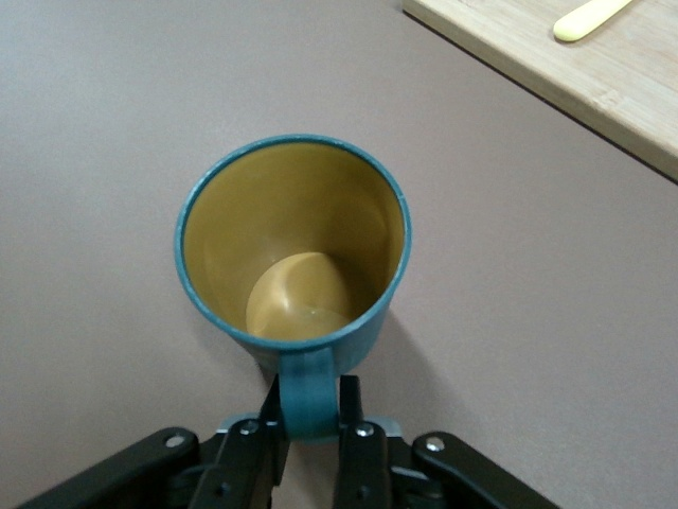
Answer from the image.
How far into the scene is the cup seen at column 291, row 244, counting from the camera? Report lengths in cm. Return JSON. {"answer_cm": 19.7}
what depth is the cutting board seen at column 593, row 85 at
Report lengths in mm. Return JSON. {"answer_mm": 263}
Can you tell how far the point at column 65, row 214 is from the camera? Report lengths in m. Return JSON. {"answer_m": 0.284}
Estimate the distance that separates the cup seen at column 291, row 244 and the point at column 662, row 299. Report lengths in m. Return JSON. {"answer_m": 0.192}
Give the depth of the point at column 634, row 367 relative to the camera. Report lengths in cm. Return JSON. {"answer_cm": 19.8}
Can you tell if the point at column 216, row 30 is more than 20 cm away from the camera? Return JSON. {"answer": true}
